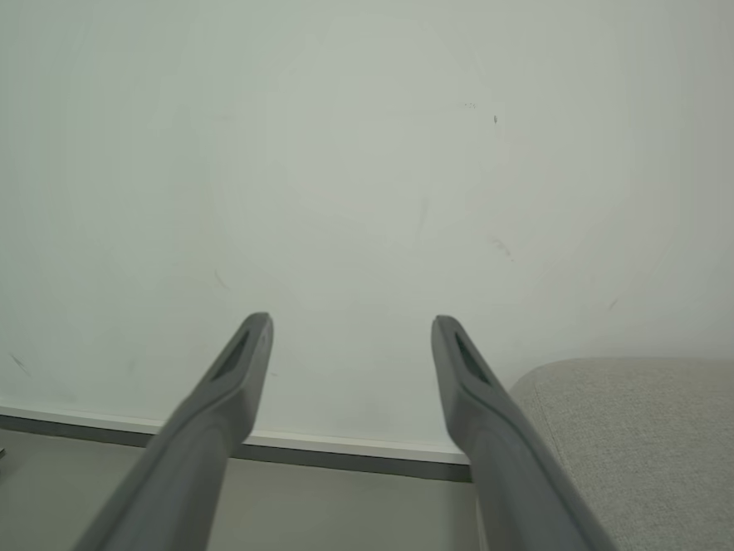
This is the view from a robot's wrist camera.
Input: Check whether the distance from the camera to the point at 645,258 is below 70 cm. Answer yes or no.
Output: yes
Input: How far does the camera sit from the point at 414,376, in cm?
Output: 65.1 cm
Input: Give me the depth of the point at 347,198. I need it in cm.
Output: 57.0 cm
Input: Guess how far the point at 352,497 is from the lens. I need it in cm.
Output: 67.2 cm
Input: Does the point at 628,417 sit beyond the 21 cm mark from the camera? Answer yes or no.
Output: yes
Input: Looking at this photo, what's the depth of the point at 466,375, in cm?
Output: 8.5 cm
